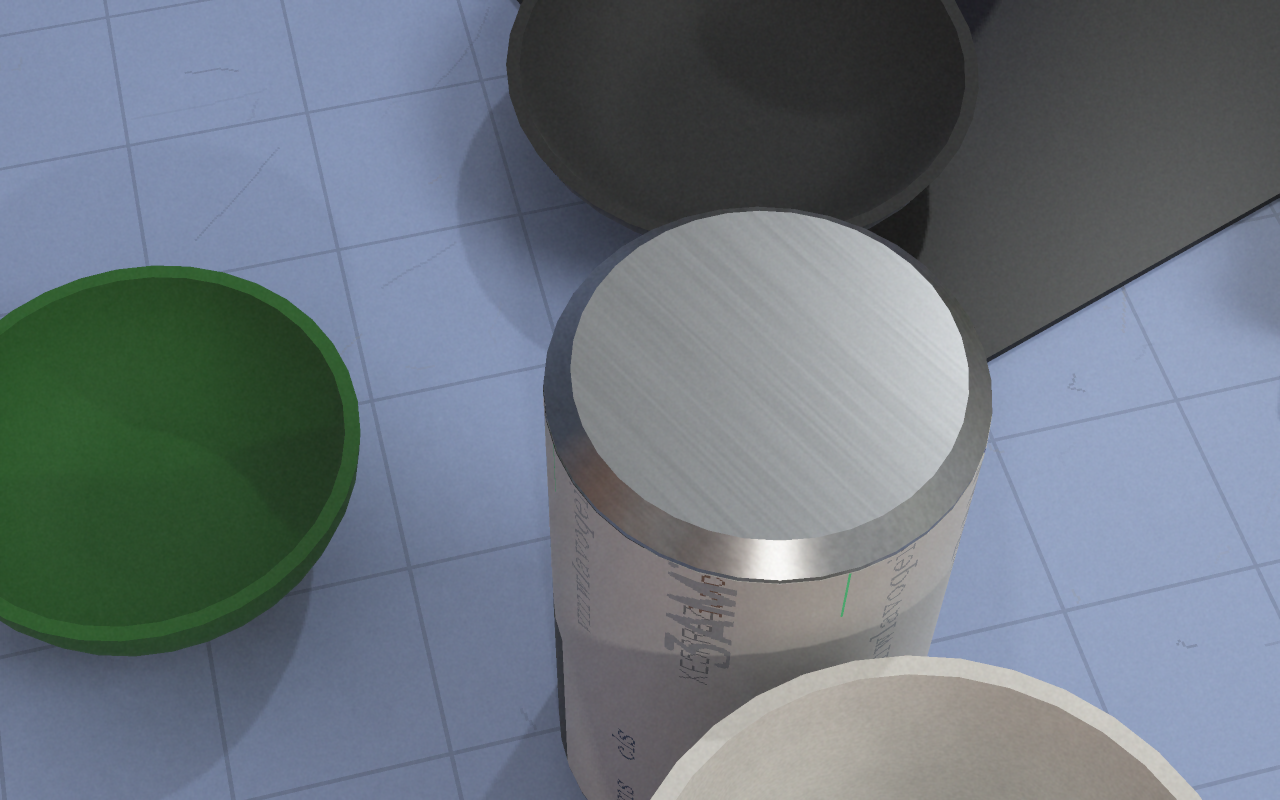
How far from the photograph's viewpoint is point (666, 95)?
19.04 inches

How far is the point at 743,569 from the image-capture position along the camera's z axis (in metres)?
0.286

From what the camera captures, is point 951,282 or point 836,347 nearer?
point 836,347

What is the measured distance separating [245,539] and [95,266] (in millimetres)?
83

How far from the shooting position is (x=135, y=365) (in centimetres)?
43.3

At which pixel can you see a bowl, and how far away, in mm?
[743, 102], 483 mm

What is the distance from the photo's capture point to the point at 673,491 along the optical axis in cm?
28.9

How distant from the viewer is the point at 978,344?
30.8 cm

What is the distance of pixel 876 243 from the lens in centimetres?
31.4

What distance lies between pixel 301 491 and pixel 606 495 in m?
0.145

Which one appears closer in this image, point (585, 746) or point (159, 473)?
point (585, 746)

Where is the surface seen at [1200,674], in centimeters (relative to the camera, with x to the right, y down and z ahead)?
(11.1, 5.4, 41.0)

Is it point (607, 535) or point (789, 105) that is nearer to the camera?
point (607, 535)

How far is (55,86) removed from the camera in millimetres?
491

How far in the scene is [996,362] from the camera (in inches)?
17.73

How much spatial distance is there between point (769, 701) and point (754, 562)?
23mm

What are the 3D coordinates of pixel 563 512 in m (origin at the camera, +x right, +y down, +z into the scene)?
(-0.011, 0.017, 0.309)

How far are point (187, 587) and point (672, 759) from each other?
120 mm
